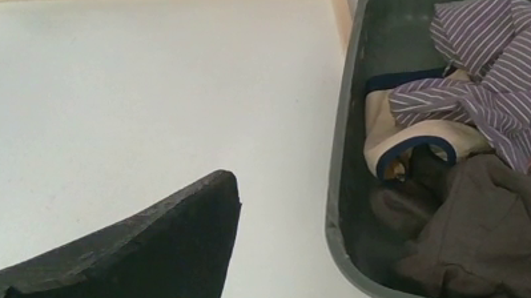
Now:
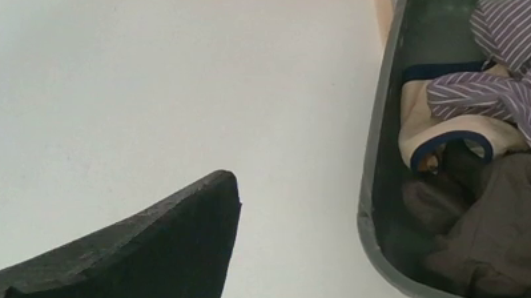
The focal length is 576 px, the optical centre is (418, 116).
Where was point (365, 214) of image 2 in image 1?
[333, 225]
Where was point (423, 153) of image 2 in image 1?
[389, 161]
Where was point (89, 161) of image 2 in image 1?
[54, 193]
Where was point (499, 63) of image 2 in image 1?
[460, 68]
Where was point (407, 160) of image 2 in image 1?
[373, 168]
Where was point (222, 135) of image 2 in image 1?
[189, 157]
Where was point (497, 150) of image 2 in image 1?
[459, 153]
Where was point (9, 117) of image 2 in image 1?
out of view
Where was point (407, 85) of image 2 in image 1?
[371, 96]
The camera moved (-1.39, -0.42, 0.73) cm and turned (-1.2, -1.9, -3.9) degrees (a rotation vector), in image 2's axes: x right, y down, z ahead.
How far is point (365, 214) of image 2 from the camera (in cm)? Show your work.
In image 1: (333, 225)
Lens distortion: small
Corrected for the turn = (333, 225) rotated by (1.2, 1.9, 3.9) degrees = (346, 207)
Disparity in x = 346 - 365 = -19 px
Pixels from centre = 346 - 418 = -72 px
Depth = (focal length * move right - pixels from centre * move ahead) / disparity = (576 * (-1.39) - (-72) * 0.73) / (-19) = (-800.64 - (-52.56)) / (-19) = -748.08 / (-19) = 39.4 cm
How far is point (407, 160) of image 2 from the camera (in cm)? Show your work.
In image 1: (373, 168)
Lens distortion: small
Corrected for the turn = (373, 168) rotated by (1.2, 1.9, 3.9) degrees = (389, 153)
Disparity in x = 389 - 407 = -18 px
Pixels from centre = 389 - 418 = -29 px
Depth = (focal length * move right - pixels from centre * move ahead) / disparity = (576 * (-1.39) - (-29) * 0.73) / (-18) = (-800.64 - (-21.17)) / (-18) = -779.47 / (-18) = 43.3 cm
